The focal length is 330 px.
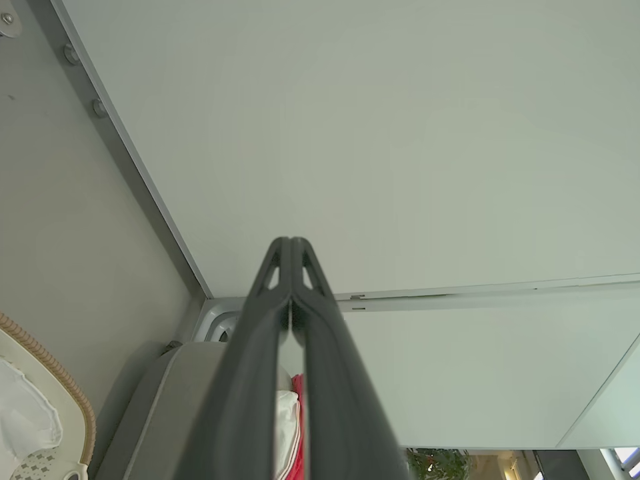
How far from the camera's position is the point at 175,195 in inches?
27.71

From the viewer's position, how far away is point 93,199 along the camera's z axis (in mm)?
629

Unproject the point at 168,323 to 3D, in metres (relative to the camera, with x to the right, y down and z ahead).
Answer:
(-0.412, 0.228, 0.829)

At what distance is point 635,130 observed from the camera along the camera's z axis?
0.580 metres

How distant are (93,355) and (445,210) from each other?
0.779 m

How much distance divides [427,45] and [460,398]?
1.025 metres

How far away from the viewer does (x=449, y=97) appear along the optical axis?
23.43 inches

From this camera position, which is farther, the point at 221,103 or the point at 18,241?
the point at 221,103

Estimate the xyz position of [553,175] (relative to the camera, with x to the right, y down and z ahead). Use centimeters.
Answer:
(44.7, -12.4, 66.1)

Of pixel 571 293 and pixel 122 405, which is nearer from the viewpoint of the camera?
pixel 122 405

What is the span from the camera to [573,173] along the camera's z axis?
2.142 feet

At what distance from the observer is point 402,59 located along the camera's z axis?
562 mm

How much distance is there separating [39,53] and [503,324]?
3.930 ft

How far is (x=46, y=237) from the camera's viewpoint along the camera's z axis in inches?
20.02

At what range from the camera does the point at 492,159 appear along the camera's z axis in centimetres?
65.6

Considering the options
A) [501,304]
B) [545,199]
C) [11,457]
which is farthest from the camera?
[501,304]

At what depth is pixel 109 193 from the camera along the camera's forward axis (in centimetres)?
67.8

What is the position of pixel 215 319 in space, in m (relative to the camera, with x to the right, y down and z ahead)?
(-0.314, 0.239, 0.942)

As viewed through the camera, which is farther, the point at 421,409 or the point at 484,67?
the point at 421,409

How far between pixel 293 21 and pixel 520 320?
2.831 feet

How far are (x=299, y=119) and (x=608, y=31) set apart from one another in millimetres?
487

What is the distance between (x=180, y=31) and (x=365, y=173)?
42.4cm

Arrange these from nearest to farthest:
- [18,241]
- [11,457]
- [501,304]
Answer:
[11,457] → [18,241] → [501,304]
